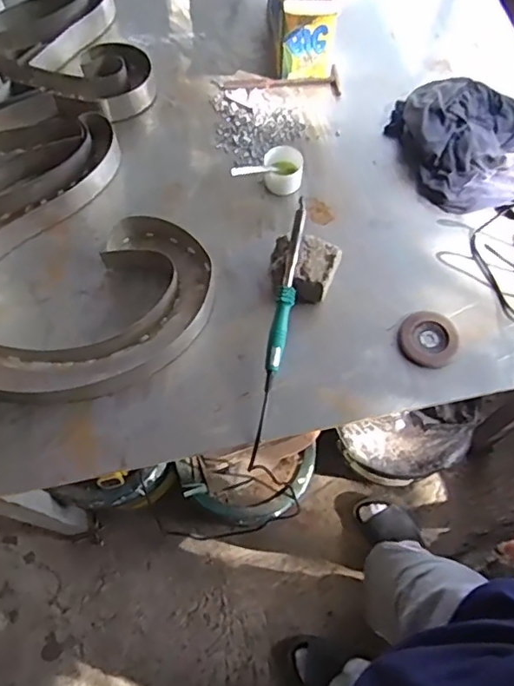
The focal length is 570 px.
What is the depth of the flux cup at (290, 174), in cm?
97.2
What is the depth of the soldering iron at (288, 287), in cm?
84.6
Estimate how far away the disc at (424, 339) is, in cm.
87.7
